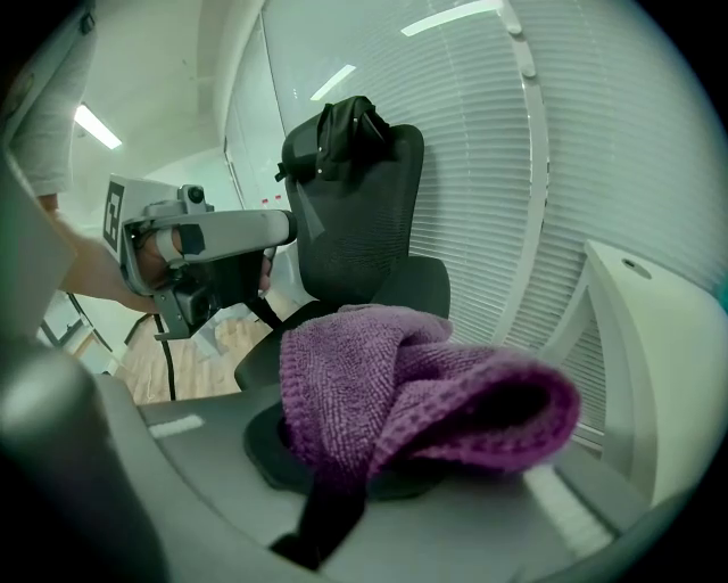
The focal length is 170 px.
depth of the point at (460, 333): 622 mm
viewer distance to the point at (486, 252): 421 mm
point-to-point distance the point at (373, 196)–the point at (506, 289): 479 mm
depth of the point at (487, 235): 396 mm
